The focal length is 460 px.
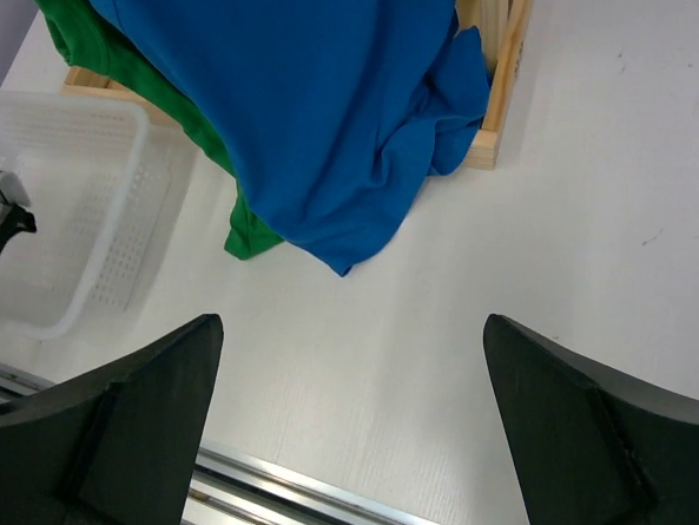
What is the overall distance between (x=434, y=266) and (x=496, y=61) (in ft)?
0.70

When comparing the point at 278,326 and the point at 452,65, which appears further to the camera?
the point at 278,326

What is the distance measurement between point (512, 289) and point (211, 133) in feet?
1.04

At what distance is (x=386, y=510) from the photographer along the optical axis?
41.7cm

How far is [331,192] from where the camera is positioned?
0.47 meters

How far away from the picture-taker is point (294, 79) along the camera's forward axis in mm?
383

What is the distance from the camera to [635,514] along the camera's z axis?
0.07 metres

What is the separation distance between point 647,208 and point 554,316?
0.451 ft

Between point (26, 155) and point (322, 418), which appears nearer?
point (322, 418)

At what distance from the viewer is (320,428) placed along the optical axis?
1.488 feet

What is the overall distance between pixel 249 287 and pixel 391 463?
0.781ft

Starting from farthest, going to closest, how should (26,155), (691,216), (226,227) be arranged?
(26,155) → (226,227) → (691,216)

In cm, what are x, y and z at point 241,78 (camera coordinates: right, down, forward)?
(-8.4, -14.2, 35.8)

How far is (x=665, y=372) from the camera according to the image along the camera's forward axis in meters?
0.39

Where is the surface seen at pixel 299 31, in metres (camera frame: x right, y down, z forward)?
(-0.038, -0.180, 0.359)

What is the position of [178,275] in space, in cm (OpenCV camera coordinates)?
(-20.2, 1.5, 54.7)

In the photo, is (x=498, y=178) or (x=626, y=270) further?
(x=498, y=178)

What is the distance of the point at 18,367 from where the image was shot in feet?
1.88

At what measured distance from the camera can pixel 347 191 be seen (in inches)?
18.13

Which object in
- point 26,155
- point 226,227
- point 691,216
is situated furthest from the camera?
point 26,155

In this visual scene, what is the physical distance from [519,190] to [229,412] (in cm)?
37.8

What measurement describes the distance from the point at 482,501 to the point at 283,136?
36.8 cm

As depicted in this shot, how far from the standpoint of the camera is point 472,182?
0.48 meters
